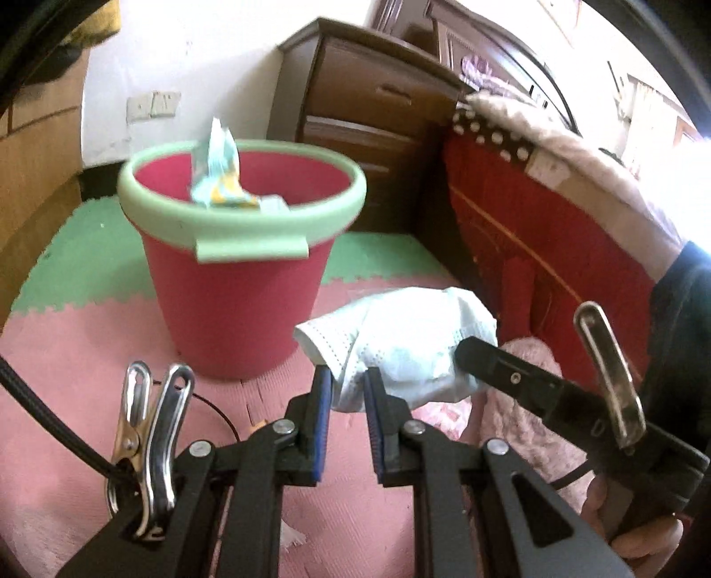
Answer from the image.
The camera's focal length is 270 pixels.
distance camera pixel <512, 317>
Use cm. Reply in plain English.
In this image, the depth of pixel <512, 317> is roughly 50.1 cm.
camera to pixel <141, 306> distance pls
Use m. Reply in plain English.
From the lens, pixel <141, 306> is about 0.370 m away.
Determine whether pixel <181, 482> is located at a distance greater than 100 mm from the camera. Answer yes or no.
No
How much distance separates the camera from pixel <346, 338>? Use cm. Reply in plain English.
Pixel <346, 338> sits 12.4 cm from the camera.
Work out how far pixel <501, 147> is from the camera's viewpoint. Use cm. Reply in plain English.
Pixel <501, 147> sits 47.6 cm from the camera.
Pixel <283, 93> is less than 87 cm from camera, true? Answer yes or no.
Yes
